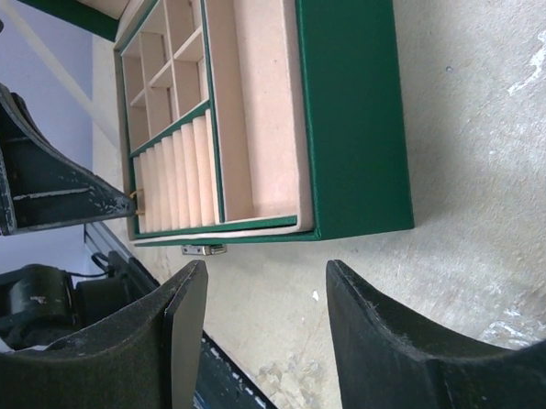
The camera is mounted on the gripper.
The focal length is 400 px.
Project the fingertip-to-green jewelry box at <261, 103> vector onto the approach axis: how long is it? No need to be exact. around 9 cm
